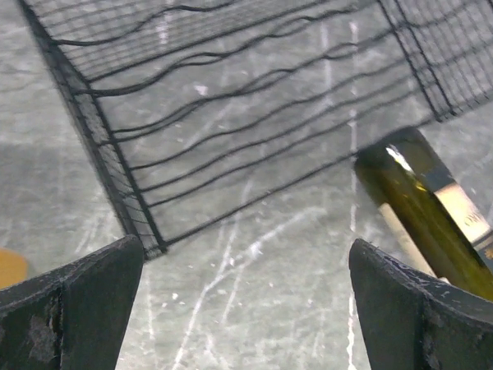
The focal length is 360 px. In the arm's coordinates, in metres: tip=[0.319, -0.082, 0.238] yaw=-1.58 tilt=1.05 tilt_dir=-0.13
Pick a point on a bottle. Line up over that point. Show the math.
Bottle: pixel (421, 199)
Spot straight below the gripper: (208, 248)
Offset right in the image ≈ 0.176 m
Offset up in the image ≈ 0.044 m
Image right, in the arm's axes = (cos(yaw), sin(yaw)) = (cos(-1.58), sin(-1.58)) = (-0.009, -1.000)
Image up, in the arm's axes = (-sin(yaw), cos(yaw)) = (1.000, -0.009)
Move = offset right × image right + offset up × image up = 0.176 × (-0.009, -1.000) + 0.044 × (1.000, -0.009) = (0.042, -0.176) m
Goal = tip + move = (0.319, -0.082) + (0.042, -0.176) = (0.361, -0.258) m
Distance to move = √(0.042² + (-0.176)²) = 0.181 m
Lined up already (within 0.02 m)? 0.181 ≥ 0.02, so no
